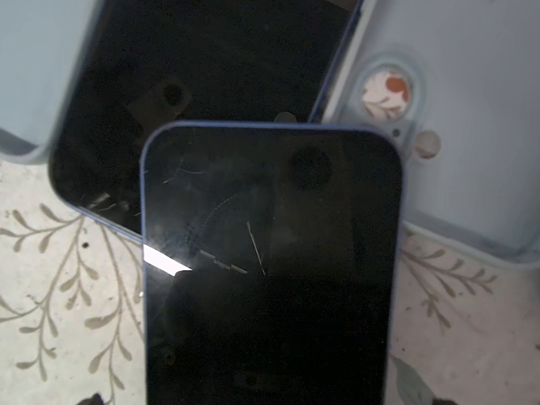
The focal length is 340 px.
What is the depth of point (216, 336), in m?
0.094
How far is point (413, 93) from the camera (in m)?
0.103
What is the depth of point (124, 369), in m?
0.122
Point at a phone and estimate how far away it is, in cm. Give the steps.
Position in the image: (270, 204)
Edges: (145, 329), (388, 329)
Apparent span = 388 - 145 = 243 px
Real span ~ 6.8 cm
Distance = focal length * real span / apparent span = 340 * 6.8 / 243 = 9.5 cm
